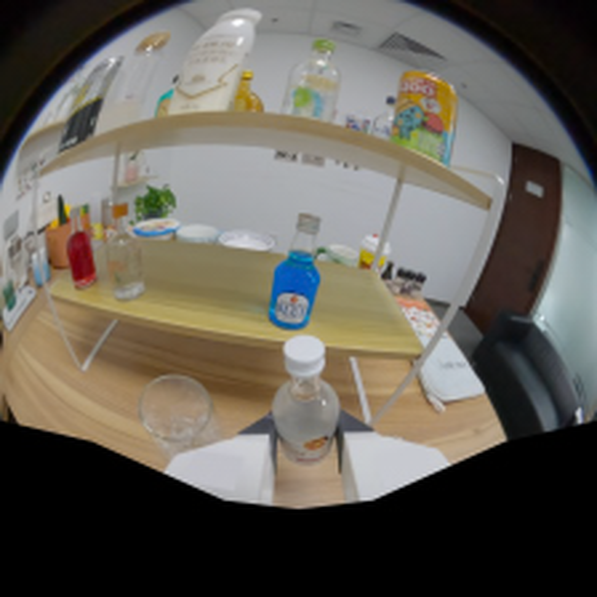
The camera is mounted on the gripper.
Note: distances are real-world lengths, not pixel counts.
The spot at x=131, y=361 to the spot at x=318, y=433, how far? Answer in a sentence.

The distance separating the spot at x=131, y=361 and the spot at x=318, y=433 is roughly 35.1 centimeters.

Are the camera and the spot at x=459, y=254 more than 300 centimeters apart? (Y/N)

N

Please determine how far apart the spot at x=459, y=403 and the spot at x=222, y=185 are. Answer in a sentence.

Measured in 3D, the distance from the spot at x=459, y=403 to the spot at x=222, y=185 is 205.8 centimeters.

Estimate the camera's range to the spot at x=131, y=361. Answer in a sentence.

The camera is separated from the spot at x=131, y=361 by 30.1 centimeters.

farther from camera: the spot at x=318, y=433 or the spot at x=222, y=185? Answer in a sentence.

Checking the spot at x=318, y=433 against the spot at x=222, y=185, the farther from the camera turns out to be the spot at x=222, y=185.

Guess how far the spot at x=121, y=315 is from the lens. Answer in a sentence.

In this image, the depth of the spot at x=121, y=315 is roughly 17.7 centimeters.

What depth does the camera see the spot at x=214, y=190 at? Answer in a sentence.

Along the camera's viewing axis, the spot at x=214, y=190 is 174.6 centimeters out.

